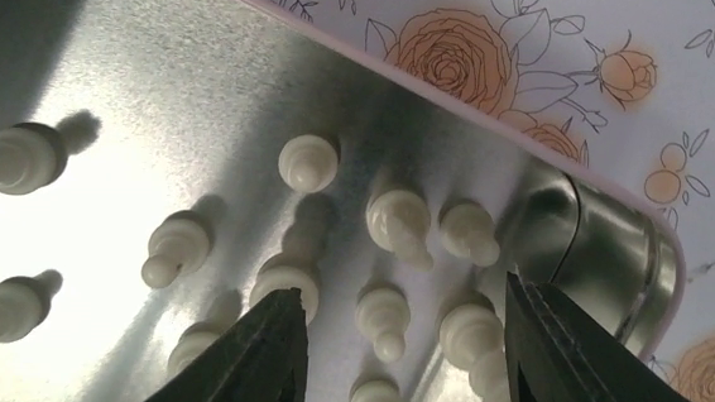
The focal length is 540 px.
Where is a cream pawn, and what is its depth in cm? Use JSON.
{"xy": [383, 312], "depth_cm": 15.4}
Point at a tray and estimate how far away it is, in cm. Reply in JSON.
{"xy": [161, 30], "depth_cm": 14.6}
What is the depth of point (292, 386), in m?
0.086
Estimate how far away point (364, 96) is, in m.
0.156
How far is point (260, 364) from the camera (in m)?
0.071
